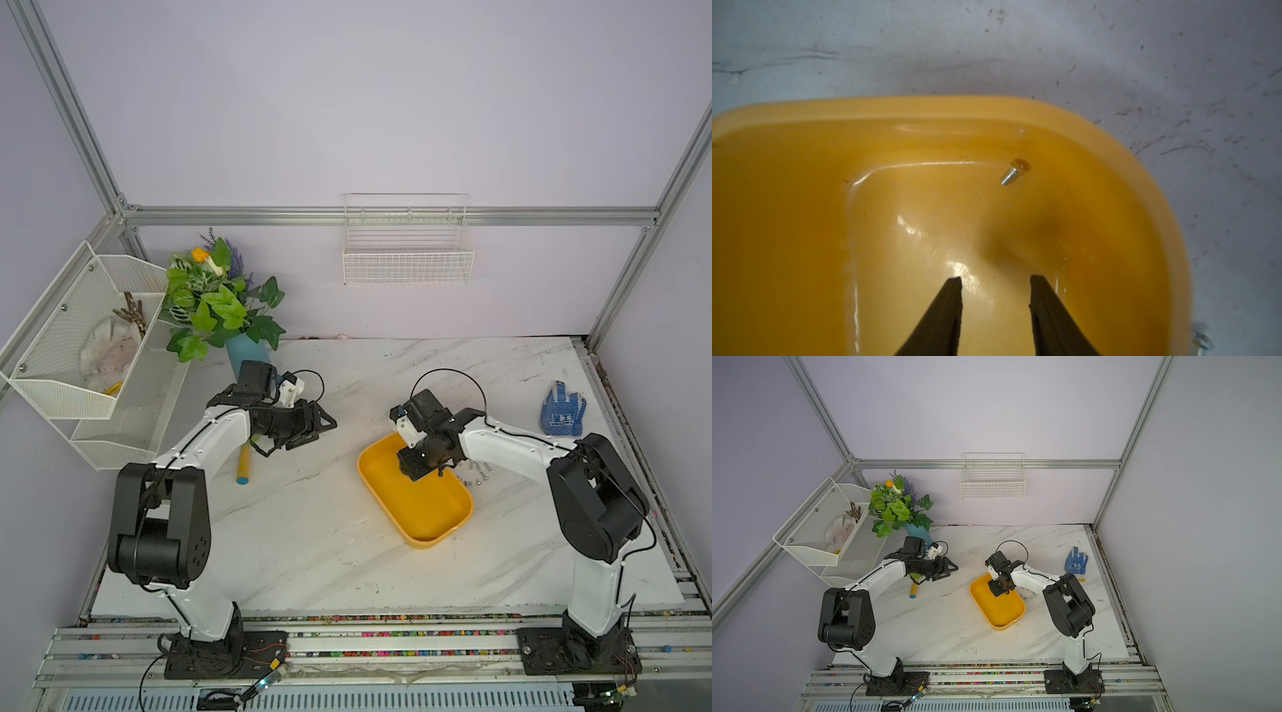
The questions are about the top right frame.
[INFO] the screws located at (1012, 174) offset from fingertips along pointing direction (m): 0.041
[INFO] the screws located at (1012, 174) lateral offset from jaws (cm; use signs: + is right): 1.0
